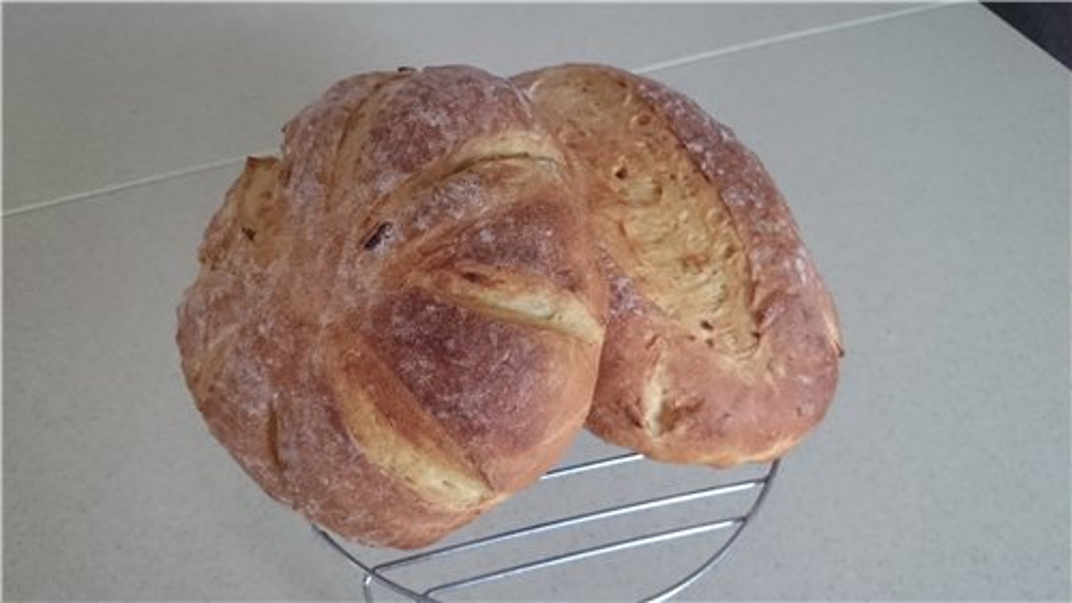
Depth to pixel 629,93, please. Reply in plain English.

I'd say 79.3cm.

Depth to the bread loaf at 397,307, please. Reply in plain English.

I'd say 67.3cm.

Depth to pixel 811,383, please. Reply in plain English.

I'd say 73.7cm.

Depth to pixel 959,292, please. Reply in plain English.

I'd say 92.9cm.

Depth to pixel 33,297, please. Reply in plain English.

I'd say 90.5cm.

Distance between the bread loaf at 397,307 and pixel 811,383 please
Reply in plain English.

20.2cm

